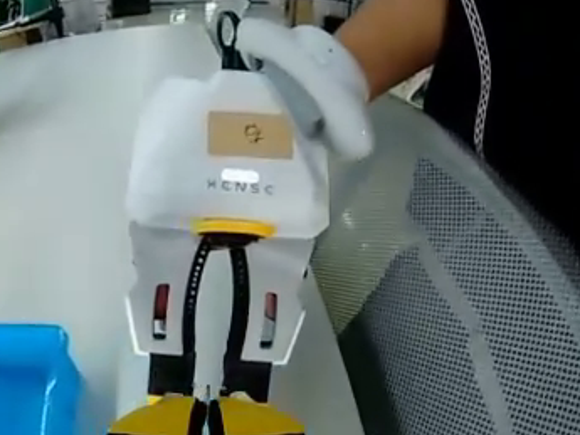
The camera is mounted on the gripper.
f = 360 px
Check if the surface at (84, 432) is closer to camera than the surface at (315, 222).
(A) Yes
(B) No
(B) No
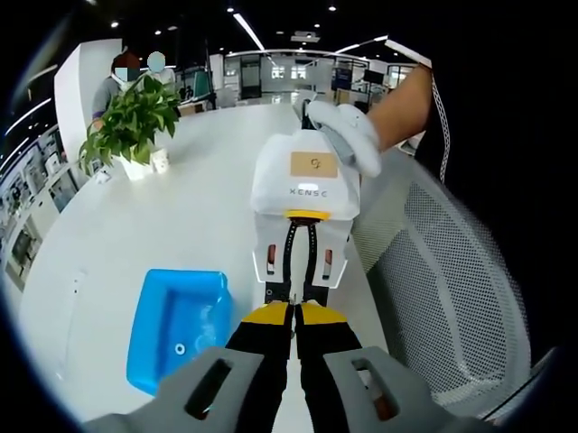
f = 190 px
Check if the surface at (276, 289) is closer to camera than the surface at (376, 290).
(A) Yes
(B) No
(A) Yes
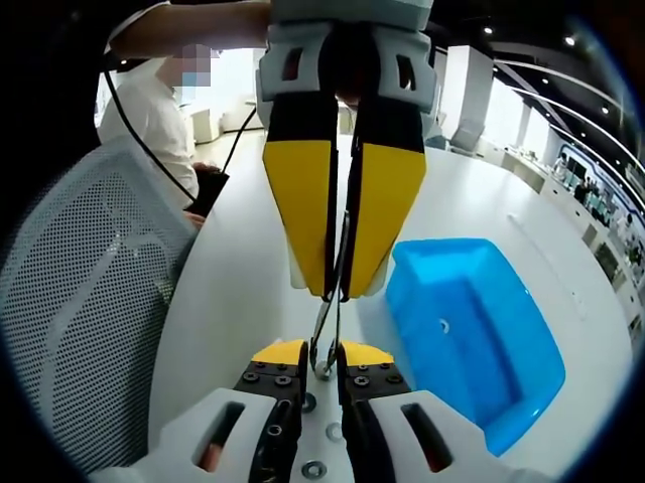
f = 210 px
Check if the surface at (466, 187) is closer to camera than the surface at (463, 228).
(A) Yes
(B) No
(B) No
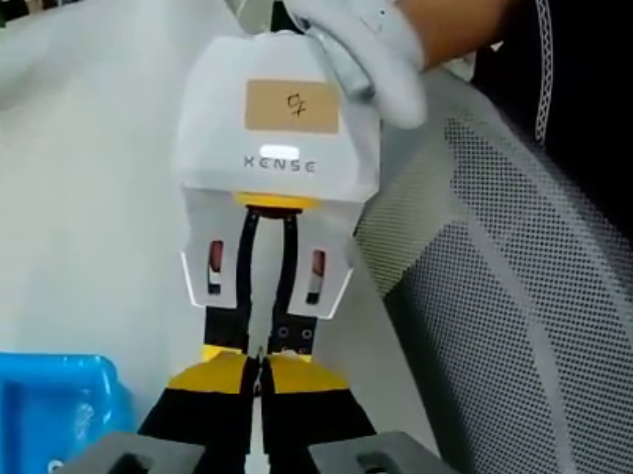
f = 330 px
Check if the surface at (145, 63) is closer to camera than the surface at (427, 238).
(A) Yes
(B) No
(B) No
